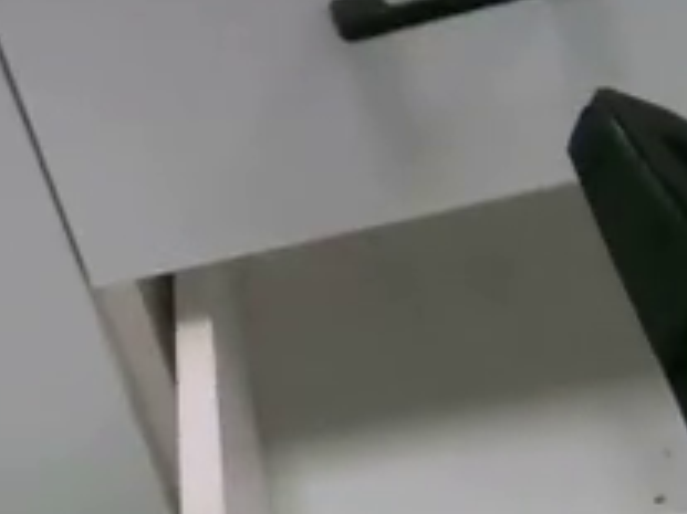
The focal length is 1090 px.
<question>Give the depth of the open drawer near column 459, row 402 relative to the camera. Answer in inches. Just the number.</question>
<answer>25.8</answer>
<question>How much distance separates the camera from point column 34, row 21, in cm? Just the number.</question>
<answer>42.8</answer>
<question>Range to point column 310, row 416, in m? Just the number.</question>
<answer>0.659</answer>
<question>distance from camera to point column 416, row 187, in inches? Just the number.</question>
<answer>19.6</answer>
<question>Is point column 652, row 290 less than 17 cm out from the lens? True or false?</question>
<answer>true</answer>
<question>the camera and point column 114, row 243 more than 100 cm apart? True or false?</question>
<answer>false</answer>
